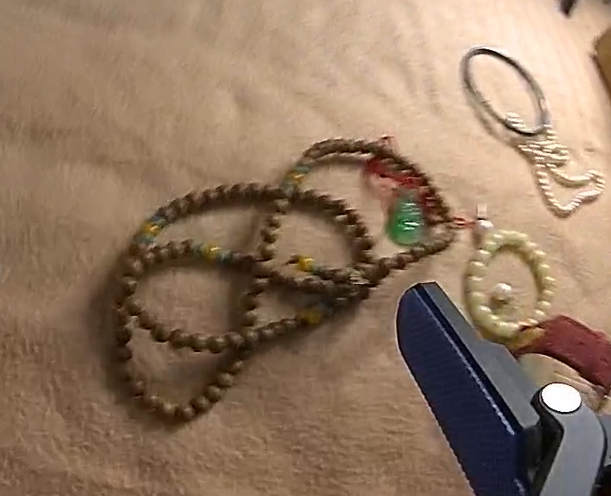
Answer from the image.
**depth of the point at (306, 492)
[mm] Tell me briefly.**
189mm.

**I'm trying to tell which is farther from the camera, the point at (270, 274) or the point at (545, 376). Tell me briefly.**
I'd go with the point at (545, 376).

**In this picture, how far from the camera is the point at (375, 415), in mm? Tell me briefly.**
The camera is 210mm from the point at (375, 415).

